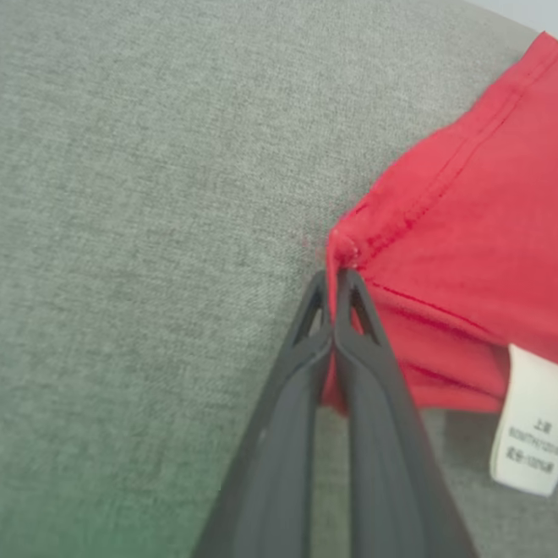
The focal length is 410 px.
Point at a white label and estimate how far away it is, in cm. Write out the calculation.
Location: (549, 396)
Endpoints: (529, 492), (551, 362)
Size in the image = √((551 - 529)² + (492 - 362)²) = 132 px
Physical size ≈ 3.8 cm
Distance from the camera = focal length · physical size / size in the image = 410 · 3.8 / 132 = 11.8 cm
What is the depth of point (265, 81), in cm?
15.8
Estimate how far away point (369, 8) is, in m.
0.218
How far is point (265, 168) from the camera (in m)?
0.136
